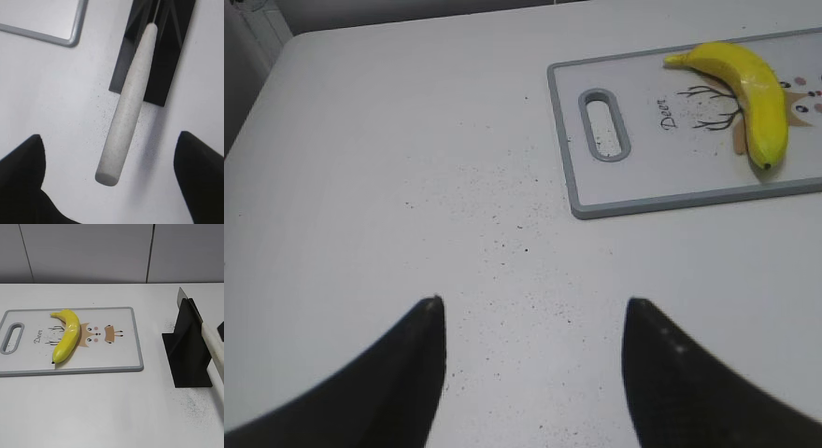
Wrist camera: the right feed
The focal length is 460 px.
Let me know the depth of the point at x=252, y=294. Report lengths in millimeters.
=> 393
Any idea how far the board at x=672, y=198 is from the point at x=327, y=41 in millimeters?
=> 512
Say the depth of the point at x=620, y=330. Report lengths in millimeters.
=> 343
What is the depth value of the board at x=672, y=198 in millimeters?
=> 403
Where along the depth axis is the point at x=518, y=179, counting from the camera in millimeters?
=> 445
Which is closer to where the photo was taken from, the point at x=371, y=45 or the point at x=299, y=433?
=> point at x=299, y=433
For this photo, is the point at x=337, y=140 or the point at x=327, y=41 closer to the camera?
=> point at x=337, y=140
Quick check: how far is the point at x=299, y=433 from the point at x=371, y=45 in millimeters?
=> 634
